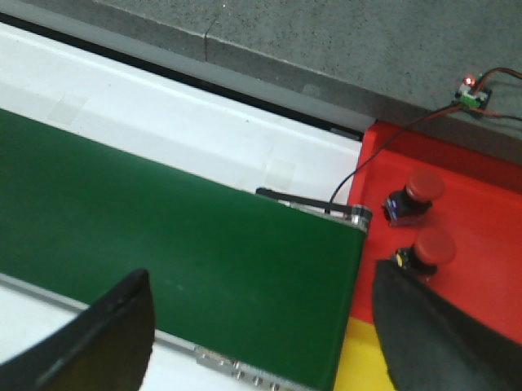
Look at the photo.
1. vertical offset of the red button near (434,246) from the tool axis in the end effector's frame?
It's 10.8 cm down in the gripper's frame.
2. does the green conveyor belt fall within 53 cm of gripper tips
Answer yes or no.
Yes
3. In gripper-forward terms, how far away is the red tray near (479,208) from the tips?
Around 34.6 cm to go.
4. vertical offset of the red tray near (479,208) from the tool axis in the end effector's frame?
It's 12.2 cm down.
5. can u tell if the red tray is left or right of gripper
Looks like right.
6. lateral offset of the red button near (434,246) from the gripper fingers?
15.4 cm to the right, approximately.
